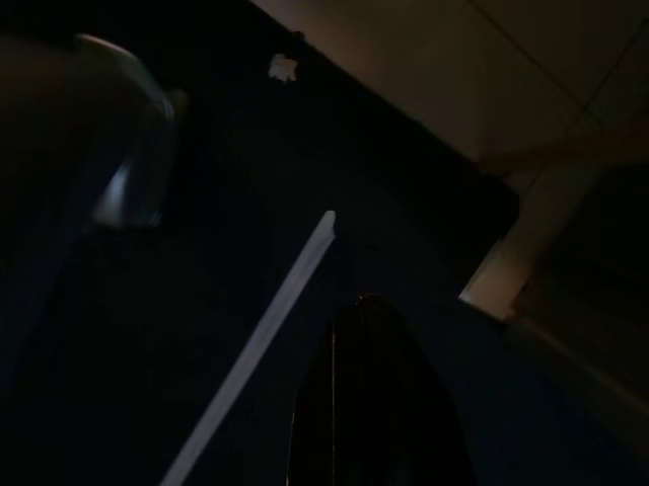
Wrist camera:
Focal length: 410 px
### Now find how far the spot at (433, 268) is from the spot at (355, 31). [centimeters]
approx. 37.4 centimeters

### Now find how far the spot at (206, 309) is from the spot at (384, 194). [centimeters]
approx. 31.1 centimeters

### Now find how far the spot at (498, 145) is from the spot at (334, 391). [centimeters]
approx. 66.2 centimeters

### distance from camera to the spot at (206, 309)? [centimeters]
approx. 58.9 centimeters

